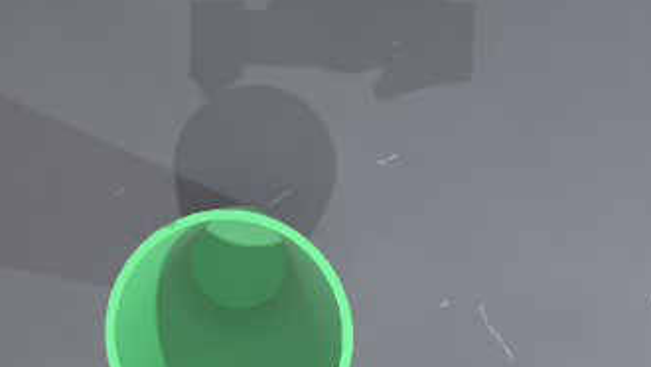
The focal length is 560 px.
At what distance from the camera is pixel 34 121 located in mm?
266

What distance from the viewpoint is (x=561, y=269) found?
303 millimetres

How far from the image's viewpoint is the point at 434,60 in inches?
11.34

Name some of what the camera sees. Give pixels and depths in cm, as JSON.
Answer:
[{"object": "cup", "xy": [229, 334], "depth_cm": 25.2}]

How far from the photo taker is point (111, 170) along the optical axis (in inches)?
10.73

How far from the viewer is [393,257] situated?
0.293 metres

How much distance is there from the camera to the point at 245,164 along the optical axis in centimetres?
28.1

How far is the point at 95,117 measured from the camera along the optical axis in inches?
10.61

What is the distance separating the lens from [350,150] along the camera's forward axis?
286 millimetres
